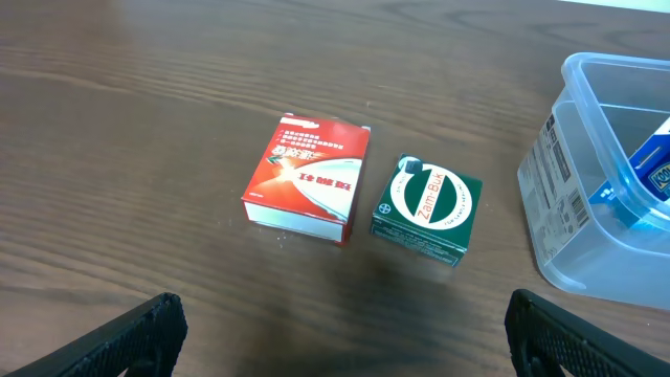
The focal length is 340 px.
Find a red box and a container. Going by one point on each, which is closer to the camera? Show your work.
Red box: at (300, 190), depth ~ 22.6 cm
Container: at (578, 171), depth ~ 19.2 cm
Depths: 19.2 < 22.6
Closer: container
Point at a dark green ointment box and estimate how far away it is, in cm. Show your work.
Location: (426, 207)
Edges: (384, 190), (472, 225)
Size in the image = sqrt((472 - 384)**2 + (225 - 190)**2) = 95 px
True size ~ 6.1 cm
Depth = focal length * true size / size in the image = 340 * 6.1 / 95 = 21.8 cm
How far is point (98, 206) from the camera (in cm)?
24.5
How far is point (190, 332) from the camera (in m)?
0.197
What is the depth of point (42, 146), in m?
0.279
